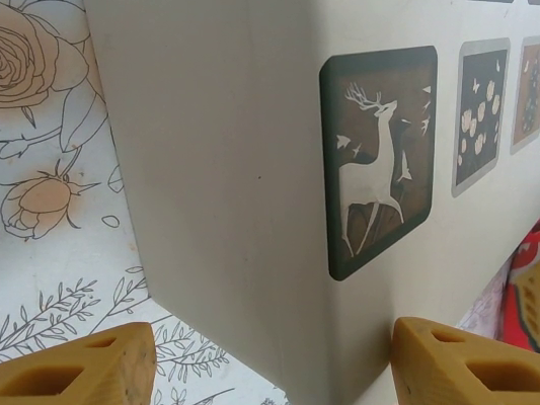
[request] Is the spot at x=268, y=30 or is the spot at x=92, y=48 the farther one from the camera?
[reply] the spot at x=92, y=48
[request] Relative to the spot at x=363, y=32, how far back does the spot at x=111, y=310 sit?
[reply] 0.070 m
[request] How far is the spot at x=507, y=90 located from the spot at x=111, y=310?
[reply] 0.146 m
[request] What distance separates the spot at x=73, y=287 from the camera?
[reply] 0.123 m
[request] How far away from the viewer does the spot at x=91, y=158 sit?
[reply] 0.120 m
[request] What's the z-distance of the spot at x=507, y=90 from the camera?
[reply] 0.125 m
[request] how far the spot at x=73, y=287 from the spot at x=268, y=30
[reply] 0.101 m
